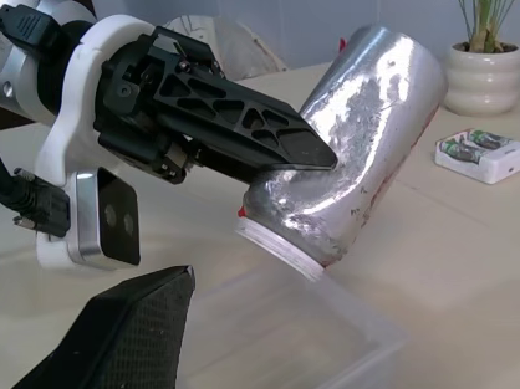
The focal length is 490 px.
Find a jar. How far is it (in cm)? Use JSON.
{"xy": [343, 147], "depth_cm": 20.0}
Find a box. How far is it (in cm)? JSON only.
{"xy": [295, 380], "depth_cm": 28.2}
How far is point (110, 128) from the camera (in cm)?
20.4
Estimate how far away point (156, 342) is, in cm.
8.1
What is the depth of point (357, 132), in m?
0.201
